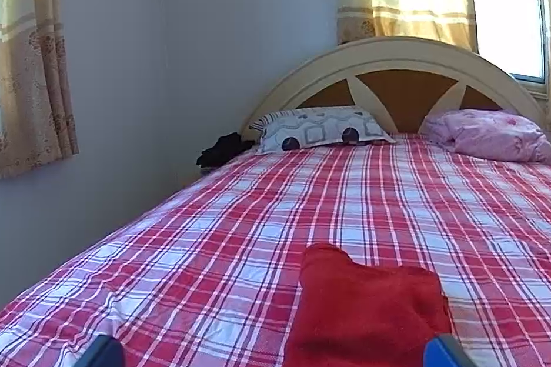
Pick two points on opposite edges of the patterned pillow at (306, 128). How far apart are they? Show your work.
Real span ≈ 52.7 cm
Opposite edges: (261, 132), (377, 123)
Span in pixels = √((377 − 261)² + (132 − 123)²) = 116 px
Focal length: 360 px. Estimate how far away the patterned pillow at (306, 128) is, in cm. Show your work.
Depth = focal length × real span / span in pixels = 360 × 52.7 / 116 = 163.6 cm
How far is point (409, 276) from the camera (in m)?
0.472
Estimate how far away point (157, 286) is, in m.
0.560
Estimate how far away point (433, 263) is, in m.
0.584
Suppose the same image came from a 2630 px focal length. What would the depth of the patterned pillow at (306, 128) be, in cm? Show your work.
Depth = focal length × real span / span in pixels = 2630 × 52.7 / 116 = 1194.8 cm
